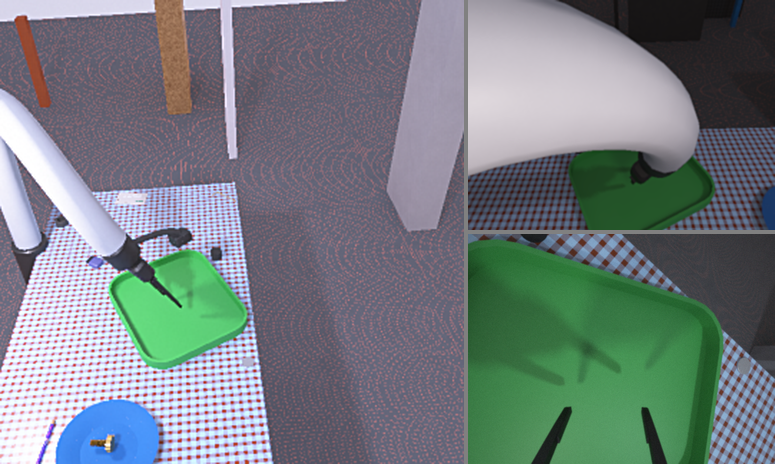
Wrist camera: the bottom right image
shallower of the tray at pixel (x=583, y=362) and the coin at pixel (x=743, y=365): tray
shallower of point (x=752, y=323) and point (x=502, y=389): point (x=502, y=389)
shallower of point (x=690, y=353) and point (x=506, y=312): point (x=506, y=312)
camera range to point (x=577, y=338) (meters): 0.15
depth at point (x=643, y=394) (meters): 0.17
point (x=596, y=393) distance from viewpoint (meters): 0.15
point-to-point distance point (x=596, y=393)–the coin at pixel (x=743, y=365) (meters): 0.22
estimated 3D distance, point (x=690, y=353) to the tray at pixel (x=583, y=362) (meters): 0.14
